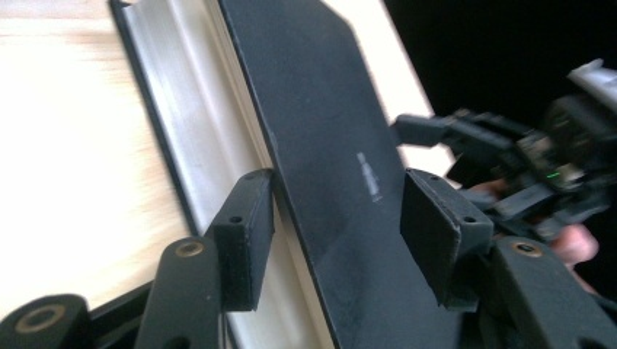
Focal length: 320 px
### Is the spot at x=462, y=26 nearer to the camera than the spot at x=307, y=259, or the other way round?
the spot at x=307, y=259

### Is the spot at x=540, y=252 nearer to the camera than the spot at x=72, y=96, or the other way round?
the spot at x=540, y=252

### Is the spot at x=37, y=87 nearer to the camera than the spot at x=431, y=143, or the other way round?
the spot at x=37, y=87

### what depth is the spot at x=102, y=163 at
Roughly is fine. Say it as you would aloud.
eleven centimetres

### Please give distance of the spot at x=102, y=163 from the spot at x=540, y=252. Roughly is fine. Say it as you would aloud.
thirteen centimetres

